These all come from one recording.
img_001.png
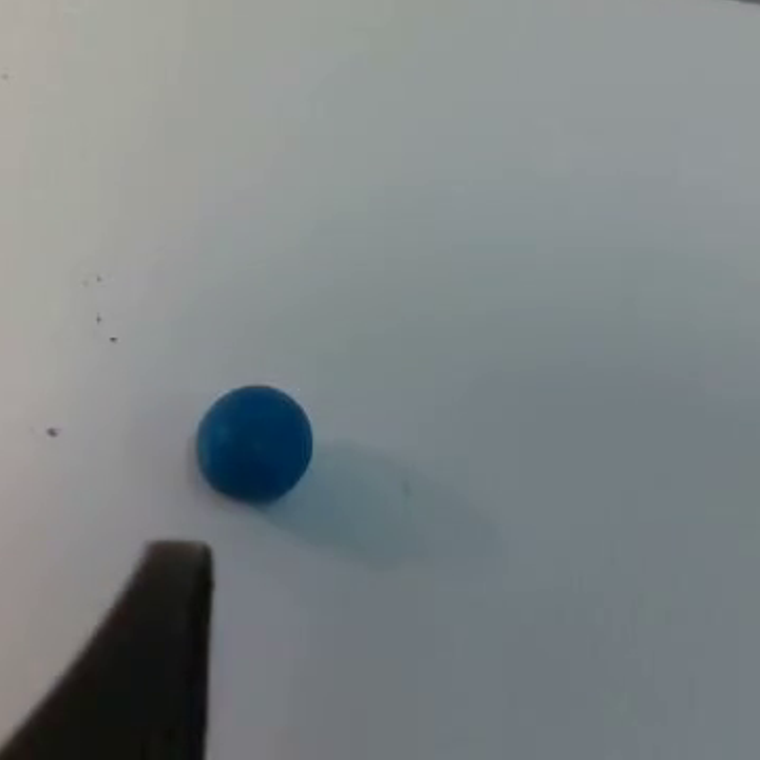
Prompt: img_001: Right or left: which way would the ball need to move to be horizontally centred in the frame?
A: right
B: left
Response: A

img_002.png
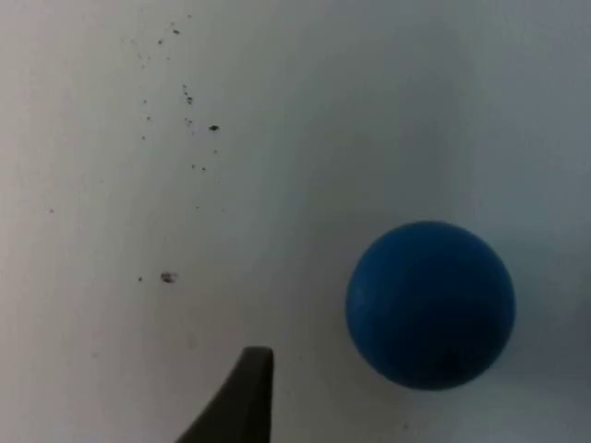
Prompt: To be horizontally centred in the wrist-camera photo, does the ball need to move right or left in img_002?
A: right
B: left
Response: B

